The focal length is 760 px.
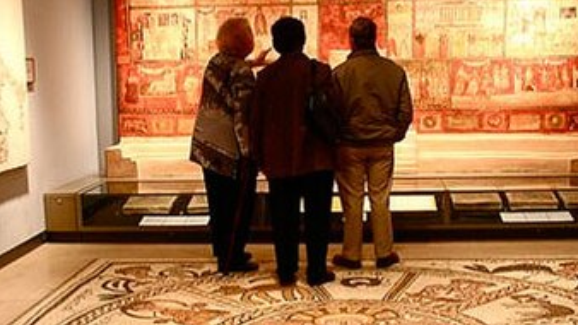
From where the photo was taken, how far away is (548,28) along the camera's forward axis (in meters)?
6.77

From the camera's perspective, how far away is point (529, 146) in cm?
669

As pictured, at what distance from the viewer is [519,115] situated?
6890mm

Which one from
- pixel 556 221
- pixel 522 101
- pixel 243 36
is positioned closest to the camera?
pixel 243 36

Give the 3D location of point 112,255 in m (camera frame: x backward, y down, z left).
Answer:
(-5.73, 0.69, 1.30)

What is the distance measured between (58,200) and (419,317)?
10.7 feet

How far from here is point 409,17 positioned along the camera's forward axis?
686 centimetres

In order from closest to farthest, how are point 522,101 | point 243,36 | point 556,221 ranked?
1. point 243,36
2. point 556,221
3. point 522,101

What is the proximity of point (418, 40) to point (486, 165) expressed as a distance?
129 centimetres

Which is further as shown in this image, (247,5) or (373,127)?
(247,5)

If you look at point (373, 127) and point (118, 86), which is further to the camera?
point (118, 86)

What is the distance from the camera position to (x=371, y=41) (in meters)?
4.81

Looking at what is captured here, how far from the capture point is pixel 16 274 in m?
5.28

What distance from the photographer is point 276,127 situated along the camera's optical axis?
4501mm

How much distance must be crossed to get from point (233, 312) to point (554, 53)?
4.11 m

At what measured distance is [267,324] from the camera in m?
4.10

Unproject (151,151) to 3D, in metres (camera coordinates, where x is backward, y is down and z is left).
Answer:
(-6.99, -0.10, 1.24)

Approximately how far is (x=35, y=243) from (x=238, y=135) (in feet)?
7.29

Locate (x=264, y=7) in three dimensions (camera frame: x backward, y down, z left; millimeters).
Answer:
(-6959, -1410, 223)

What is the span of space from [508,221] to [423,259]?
915 millimetres

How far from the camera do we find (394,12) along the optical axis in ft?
22.5

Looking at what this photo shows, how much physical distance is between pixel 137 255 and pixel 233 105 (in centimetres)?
162

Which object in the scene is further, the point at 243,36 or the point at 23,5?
the point at 23,5
